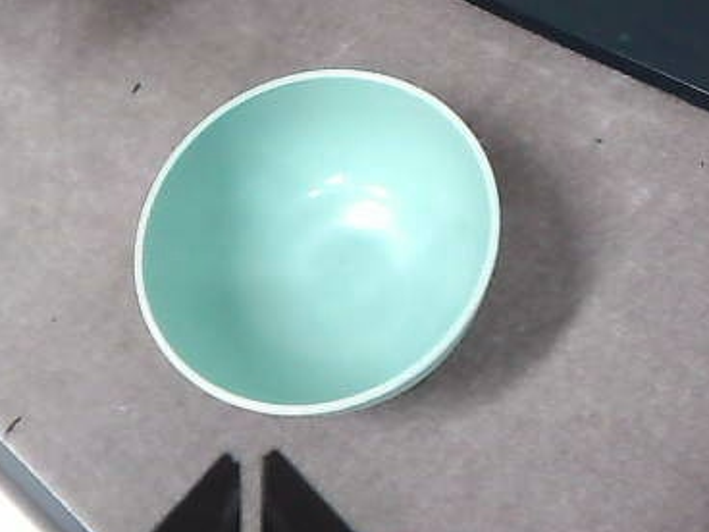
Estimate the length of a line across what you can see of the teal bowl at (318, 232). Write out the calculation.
True size: about 12.3 cm
Opposite edges: (137, 241), (498, 241)
Size in pixels = 498 - 137 = 361 px
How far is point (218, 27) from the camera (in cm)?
39.1
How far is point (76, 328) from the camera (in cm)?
35.8
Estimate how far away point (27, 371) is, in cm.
35.7
